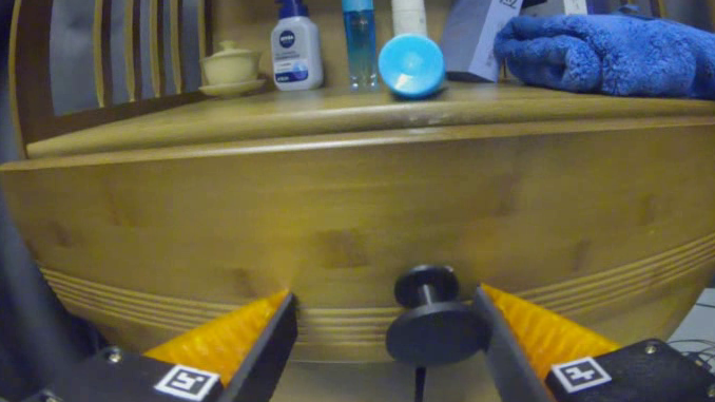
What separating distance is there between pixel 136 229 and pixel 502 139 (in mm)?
181

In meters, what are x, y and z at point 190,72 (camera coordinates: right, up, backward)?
(-0.236, 0.195, -0.407)

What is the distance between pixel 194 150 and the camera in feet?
0.460

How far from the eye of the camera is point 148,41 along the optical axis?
29.4cm

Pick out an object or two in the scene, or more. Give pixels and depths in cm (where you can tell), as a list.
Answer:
- cream lidded cup (231, 65): 36.9 cm
- countertop (333, 113): 14.2 cm
- black knob (435, 319): 12.1 cm
- light blue round disc (411, 65): 14.4 cm
- deep blue plush towel (618, 55): 13.0 cm
- clear blue bottle (360, 37)

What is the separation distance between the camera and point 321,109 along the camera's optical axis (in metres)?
0.145

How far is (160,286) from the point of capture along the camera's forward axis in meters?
0.165

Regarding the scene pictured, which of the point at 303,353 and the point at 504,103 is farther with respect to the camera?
the point at 303,353

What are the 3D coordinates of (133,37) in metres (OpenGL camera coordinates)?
(-0.240, 0.183, -0.263)

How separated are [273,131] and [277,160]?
0.060 ft

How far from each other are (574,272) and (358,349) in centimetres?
12.3

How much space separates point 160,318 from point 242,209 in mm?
110

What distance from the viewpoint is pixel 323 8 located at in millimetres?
423

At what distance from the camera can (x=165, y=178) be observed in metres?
0.140

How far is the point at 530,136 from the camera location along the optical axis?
12.7 cm

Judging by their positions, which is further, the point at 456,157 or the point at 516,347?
the point at 456,157

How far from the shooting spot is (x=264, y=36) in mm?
443

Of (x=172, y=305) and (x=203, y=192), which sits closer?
(x=203, y=192)
